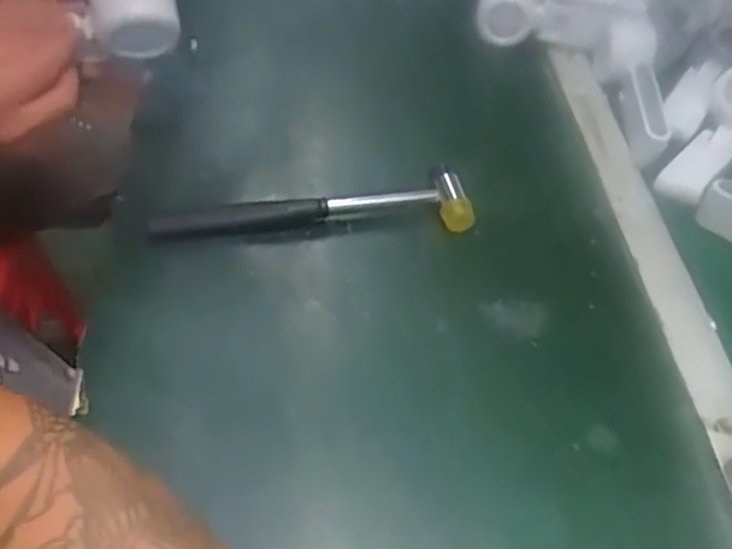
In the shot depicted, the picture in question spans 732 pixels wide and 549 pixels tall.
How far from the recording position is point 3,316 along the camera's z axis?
64.3 cm

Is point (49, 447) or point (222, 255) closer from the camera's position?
point (49, 447)

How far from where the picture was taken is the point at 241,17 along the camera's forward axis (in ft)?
1.930

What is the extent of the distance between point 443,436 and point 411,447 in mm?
22

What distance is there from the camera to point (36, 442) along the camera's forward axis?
12.66 inches

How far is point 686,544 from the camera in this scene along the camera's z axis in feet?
1.290

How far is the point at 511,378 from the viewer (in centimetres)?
46.0

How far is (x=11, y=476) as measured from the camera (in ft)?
1.013

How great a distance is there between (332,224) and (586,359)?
8.09 inches

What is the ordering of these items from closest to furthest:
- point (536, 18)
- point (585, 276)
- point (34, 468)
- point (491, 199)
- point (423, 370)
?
1. point (34, 468)
2. point (423, 370)
3. point (585, 276)
4. point (491, 199)
5. point (536, 18)

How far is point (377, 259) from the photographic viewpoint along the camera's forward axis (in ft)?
1.660

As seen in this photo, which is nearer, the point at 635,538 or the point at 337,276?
the point at 635,538

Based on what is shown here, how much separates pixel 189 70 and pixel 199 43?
0.383ft

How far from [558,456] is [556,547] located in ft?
0.179

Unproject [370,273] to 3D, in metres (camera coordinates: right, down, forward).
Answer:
(0.003, 0.000, 0.497)

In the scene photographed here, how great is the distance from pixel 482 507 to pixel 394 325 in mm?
131

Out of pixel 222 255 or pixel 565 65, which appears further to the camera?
pixel 565 65

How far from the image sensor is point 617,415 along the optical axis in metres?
0.441

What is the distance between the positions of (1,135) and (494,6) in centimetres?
43.8

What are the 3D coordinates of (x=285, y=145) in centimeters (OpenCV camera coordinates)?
(-7.0, -11.3, 60.7)

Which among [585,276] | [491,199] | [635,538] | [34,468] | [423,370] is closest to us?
[34,468]

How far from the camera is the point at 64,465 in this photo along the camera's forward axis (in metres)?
0.318

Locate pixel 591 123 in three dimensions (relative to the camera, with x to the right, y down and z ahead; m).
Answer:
(0.214, -0.143, 0.660)
